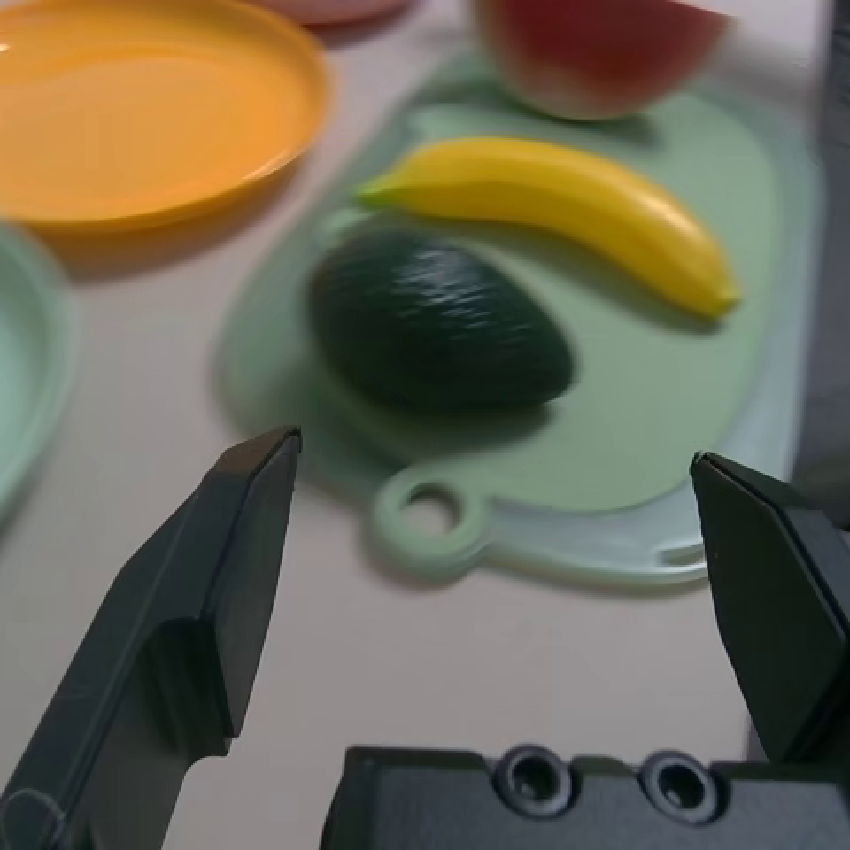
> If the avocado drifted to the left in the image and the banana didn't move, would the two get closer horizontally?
No
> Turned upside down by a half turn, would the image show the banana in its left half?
Yes
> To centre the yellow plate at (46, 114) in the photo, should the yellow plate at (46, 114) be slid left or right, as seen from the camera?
Right
